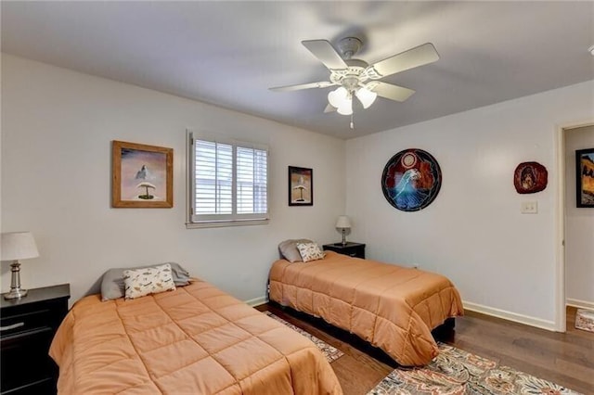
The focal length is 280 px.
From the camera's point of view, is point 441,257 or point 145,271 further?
point 441,257

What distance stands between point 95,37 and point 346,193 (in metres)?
4.01

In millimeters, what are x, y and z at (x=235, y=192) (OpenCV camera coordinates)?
(-768, -64, 3514)

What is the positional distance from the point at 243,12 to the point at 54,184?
210 cm

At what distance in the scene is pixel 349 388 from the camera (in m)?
2.08

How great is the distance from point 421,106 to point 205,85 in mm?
2448

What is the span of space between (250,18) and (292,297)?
2.79m

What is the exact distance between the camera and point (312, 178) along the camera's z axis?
4488mm

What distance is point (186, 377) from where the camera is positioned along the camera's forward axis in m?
1.33

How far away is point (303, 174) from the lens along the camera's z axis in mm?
4363

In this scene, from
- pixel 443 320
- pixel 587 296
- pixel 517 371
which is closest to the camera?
pixel 517 371

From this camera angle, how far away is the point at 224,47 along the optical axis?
6.88 feet

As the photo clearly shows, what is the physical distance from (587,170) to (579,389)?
9.40ft

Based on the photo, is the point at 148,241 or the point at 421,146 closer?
the point at 148,241

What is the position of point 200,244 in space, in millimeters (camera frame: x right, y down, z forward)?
(-1111, 537, 3236)

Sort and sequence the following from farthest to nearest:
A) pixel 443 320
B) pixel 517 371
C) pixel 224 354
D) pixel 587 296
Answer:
pixel 587 296 → pixel 443 320 → pixel 517 371 → pixel 224 354

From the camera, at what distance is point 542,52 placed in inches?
85.7

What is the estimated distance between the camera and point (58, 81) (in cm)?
241

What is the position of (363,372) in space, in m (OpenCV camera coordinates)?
(0.53, 1.41, 2.27)

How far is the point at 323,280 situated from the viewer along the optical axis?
302 centimetres

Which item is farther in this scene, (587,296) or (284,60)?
(587,296)

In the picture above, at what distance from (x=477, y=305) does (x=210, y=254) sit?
3.30 m

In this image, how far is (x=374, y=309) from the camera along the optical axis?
248 centimetres
